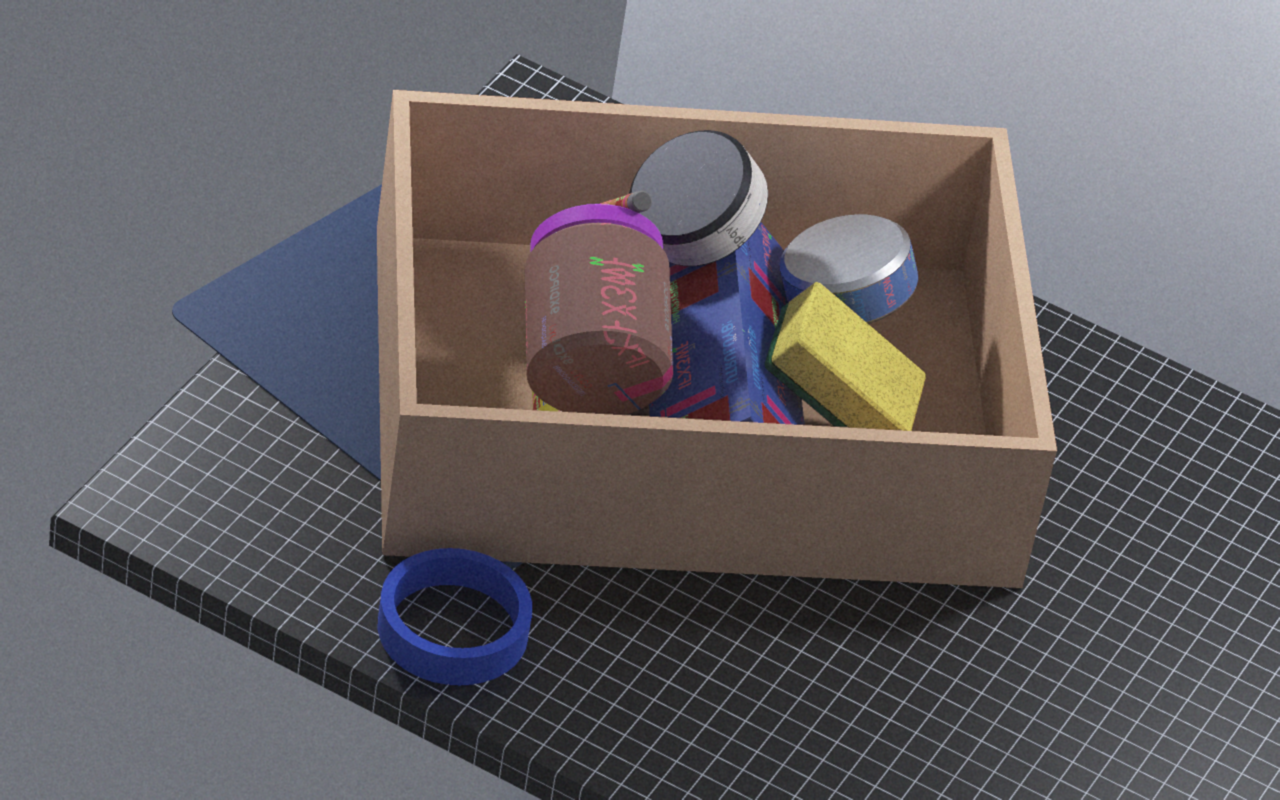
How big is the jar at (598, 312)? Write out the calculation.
True size ≈ 12.9 cm
Edge pixels: (597, 204), (600, 413)
Size in pixels = √((600 − 597)² + (413 − 204)²) = 209 px
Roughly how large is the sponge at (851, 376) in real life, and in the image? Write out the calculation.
True size ≈ 10.8 cm
Edge pixels: (780, 314), (911, 427)
Size in pixels = √((911 − 780)² + (427 − 314)²) = 173 px
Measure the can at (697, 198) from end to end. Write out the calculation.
True size ≈ 7.4 cm
Edge pixels: (655, 225), (754, 163)
Size in pixels = √((754 − 655)² + (225 − 163)²) = 117 px
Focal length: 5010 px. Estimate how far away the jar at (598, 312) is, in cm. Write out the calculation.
Depth = focal length × true size / size in pixels = 5010 × 12.9 / 209 = 309.2 cm
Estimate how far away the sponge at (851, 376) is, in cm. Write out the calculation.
Depth = focal length × true size / size in pixels = 5010 × 10.8 / 173 = 312.8 cm
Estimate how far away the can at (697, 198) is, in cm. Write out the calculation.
Depth = focal length × true size / size in pixels = 5010 × 7.4 / 117 = 316.9 cm
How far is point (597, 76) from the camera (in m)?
4.648
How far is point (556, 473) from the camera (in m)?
3.035
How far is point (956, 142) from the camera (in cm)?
325.1
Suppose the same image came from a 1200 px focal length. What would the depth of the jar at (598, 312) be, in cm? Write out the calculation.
Depth = focal length × true size / size in pixels = 1200 × 12.9 / 209 = 74.1 cm
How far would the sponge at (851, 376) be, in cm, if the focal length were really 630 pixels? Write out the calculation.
Depth = focal length × true size / size in pixels = 630 × 10.8 / 173 = 39.3 cm
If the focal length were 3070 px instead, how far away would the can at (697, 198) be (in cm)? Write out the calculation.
Depth = focal length × true size / size in pixels = 3070 × 7.4 / 117 = 194.2 cm
